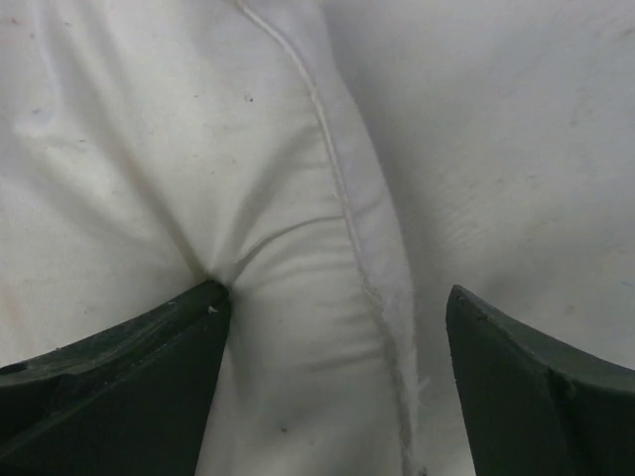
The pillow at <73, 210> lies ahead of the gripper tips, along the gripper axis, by 0.03 metres.
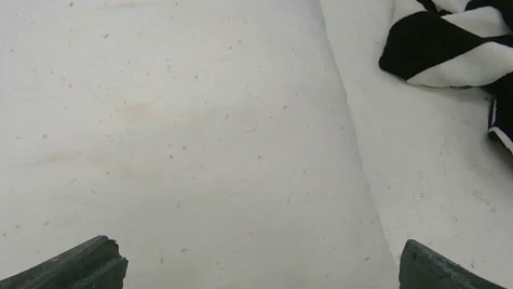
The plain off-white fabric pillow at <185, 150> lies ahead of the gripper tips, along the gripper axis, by 0.08 metres.
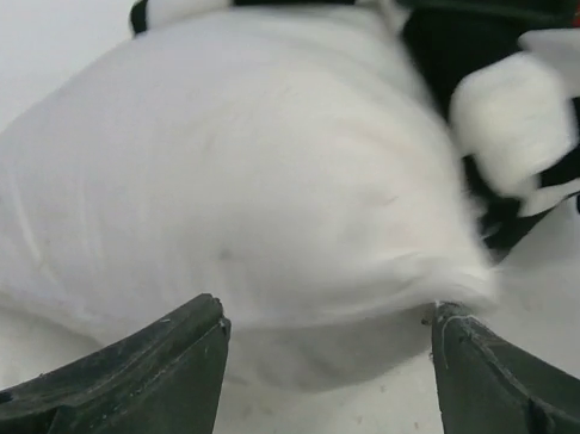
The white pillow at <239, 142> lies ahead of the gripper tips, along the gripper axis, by 0.07 metres.
